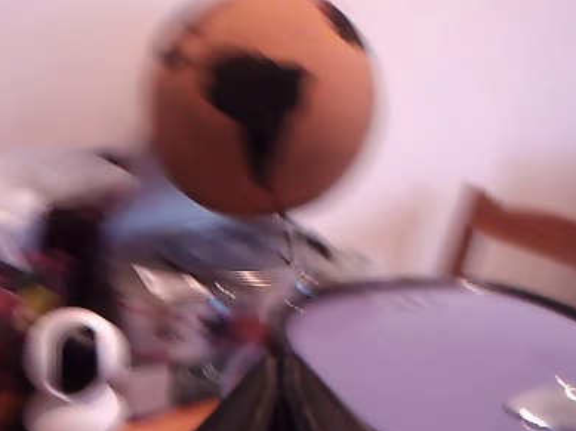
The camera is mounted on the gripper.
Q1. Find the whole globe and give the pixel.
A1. (x=264, y=97)

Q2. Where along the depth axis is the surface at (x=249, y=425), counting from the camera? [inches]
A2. 4.0 inches

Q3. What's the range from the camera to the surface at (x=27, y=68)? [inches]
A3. 25.9 inches

